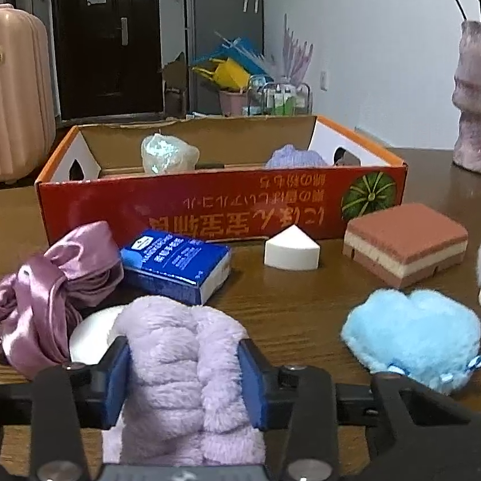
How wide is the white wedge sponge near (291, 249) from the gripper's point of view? 4.4 centimetres or so.
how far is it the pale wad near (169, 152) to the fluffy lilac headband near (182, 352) Around 36.8 centimetres, point to point.
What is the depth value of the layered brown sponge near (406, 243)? Maybe 30.2 centimetres.
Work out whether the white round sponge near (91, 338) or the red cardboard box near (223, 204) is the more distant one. The red cardboard box.
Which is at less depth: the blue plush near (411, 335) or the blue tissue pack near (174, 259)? The blue plush is closer.
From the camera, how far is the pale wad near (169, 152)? The depth is 48.3 centimetres.
